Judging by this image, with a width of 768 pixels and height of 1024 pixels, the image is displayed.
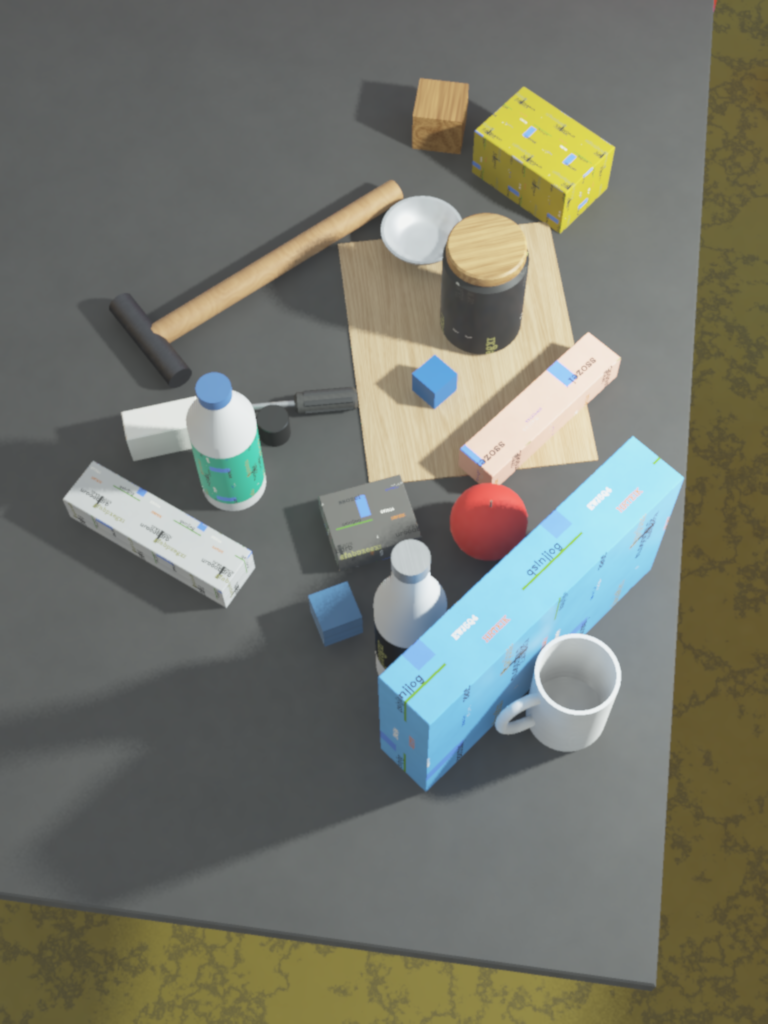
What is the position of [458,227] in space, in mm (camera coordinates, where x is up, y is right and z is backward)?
(264, 69, -1411)

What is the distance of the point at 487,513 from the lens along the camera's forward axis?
4.457 feet

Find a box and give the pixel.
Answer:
(368, 521)

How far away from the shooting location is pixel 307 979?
6.944ft

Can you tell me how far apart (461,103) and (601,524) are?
0.57 meters

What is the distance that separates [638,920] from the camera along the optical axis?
1.26m

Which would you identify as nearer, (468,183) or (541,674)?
(541,674)

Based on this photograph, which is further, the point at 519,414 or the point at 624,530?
the point at 519,414

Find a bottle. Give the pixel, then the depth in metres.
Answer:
(405, 603), 1.201 metres

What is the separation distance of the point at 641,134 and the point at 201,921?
931 millimetres

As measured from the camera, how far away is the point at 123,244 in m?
1.57

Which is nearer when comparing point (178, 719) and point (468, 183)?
point (178, 719)

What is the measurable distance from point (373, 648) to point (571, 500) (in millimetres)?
253

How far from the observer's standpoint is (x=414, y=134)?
5.247 ft

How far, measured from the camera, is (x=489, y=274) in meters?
1.39

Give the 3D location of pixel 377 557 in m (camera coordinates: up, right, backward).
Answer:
(-0.042, -0.006, -1.402)

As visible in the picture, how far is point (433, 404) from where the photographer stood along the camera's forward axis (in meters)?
1.47

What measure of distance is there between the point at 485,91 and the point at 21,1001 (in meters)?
1.37

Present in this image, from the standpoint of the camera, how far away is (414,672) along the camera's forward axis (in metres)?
1.17
